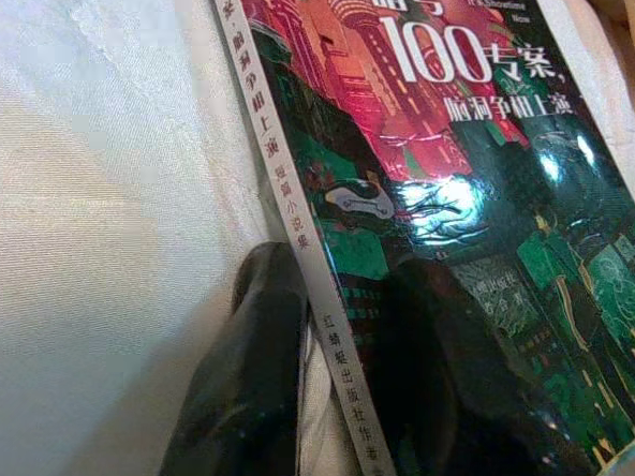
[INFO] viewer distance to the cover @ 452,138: 12.1 cm
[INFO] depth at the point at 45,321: 7.6 cm
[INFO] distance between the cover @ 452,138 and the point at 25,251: 10.4 cm
